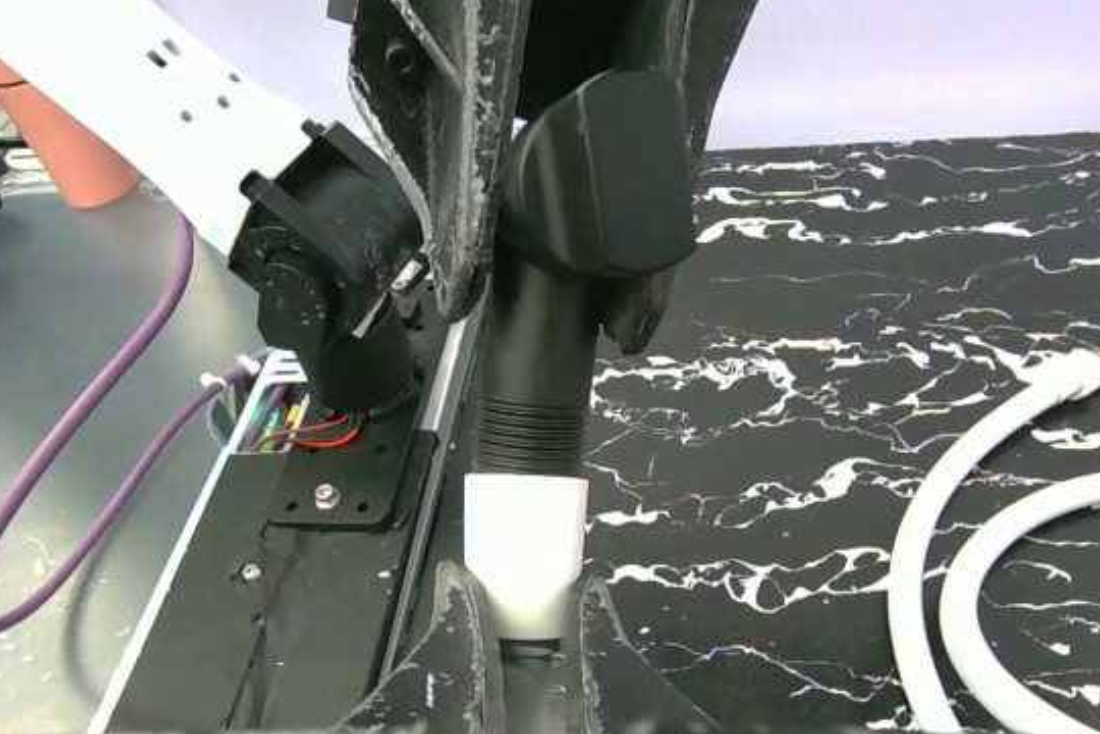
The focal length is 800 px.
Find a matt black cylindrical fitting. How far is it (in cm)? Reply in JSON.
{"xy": [540, 325], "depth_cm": 12.9}
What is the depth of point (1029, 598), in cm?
35.0
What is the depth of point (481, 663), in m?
0.099
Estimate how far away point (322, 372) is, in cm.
42.2
